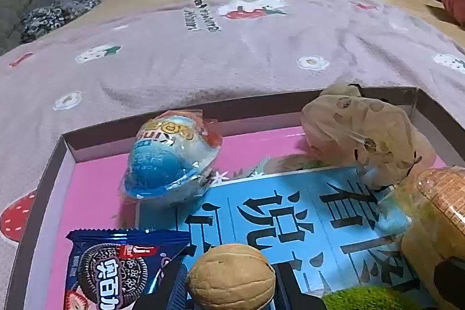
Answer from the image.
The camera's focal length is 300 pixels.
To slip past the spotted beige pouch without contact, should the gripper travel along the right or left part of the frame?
left
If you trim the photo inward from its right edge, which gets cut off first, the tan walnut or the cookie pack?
the tan walnut
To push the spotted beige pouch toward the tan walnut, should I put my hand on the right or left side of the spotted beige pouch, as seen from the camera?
right
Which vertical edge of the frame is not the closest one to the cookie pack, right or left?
right
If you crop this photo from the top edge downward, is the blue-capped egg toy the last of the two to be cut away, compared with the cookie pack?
no
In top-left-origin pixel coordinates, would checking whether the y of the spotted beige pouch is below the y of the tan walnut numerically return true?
yes
